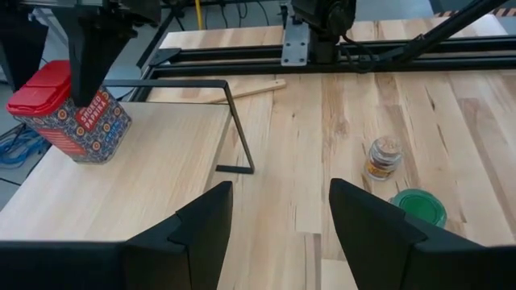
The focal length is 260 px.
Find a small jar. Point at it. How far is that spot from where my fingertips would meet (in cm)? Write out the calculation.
Where the fingertips would meet: pixel (284, 193), depth: about 11.0 cm
Small jar: pixel (384, 158), depth: about 33.6 cm
Forward = object depth - fingertip depth = 33.6 - 11.0 = 22.6 cm
Right of the fingertips: about 15.0 cm
Down from the fingertips: about -0.6 cm
Distance = sqrt(forward^2 + right^2 + down^2) = sqrt(22.6^2 + 15.0^2 + (-0.6)^2) = 27.1 cm
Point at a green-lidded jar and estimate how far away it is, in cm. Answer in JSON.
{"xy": [414, 200], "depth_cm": 25.1}
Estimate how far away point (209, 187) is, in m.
0.244
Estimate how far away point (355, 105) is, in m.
0.460
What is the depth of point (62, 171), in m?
0.267
